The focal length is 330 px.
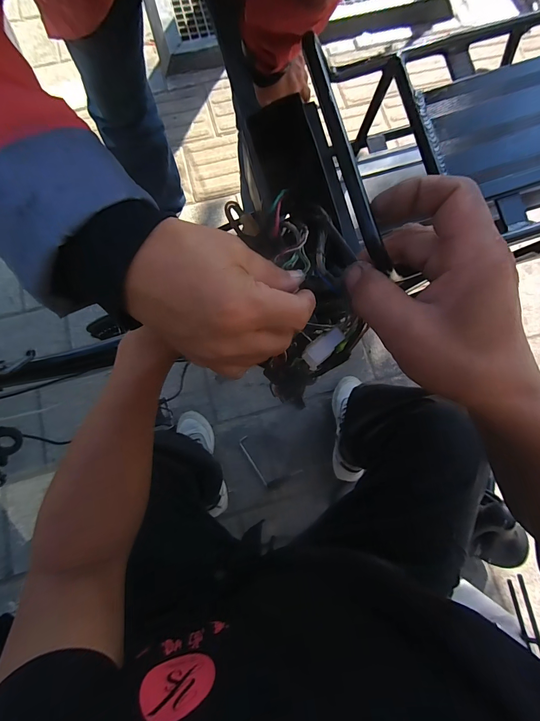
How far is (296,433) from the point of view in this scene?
0.893 metres

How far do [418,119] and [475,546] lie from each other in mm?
975

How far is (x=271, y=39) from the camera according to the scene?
1.577 ft

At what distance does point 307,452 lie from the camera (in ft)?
2.909

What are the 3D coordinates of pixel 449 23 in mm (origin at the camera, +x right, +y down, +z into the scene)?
(675, -1269, 1236)

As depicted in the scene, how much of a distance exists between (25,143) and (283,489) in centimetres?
85.9

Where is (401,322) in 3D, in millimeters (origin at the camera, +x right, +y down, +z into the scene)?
(74, -22, 185)

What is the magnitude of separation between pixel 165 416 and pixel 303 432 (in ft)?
1.192

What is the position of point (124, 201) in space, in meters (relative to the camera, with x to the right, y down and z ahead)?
(-0.078, -0.085, 0.175)

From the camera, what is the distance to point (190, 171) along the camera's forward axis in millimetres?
1067

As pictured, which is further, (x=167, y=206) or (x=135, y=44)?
(x=167, y=206)

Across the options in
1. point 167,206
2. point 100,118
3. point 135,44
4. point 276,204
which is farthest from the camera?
point 167,206

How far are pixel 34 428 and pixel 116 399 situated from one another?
2.429 ft

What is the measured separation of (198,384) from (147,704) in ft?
2.350

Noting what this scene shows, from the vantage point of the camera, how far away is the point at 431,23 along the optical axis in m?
1.220

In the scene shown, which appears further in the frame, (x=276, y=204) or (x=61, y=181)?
(x=276, y=204)

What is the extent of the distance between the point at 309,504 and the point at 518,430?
74.8 cm

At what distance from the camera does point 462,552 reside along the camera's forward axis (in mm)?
457

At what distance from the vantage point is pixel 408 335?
0.609ft

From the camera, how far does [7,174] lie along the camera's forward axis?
16.4 cm

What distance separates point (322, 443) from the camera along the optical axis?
88.5 centimetres

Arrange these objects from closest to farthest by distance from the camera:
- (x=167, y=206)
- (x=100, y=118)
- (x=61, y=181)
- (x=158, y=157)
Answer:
(x=61, y=181)
(x=100, y=118)
(x=158, y=157)
(x=167, y=206)

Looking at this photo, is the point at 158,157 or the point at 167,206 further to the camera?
the point at 167,206
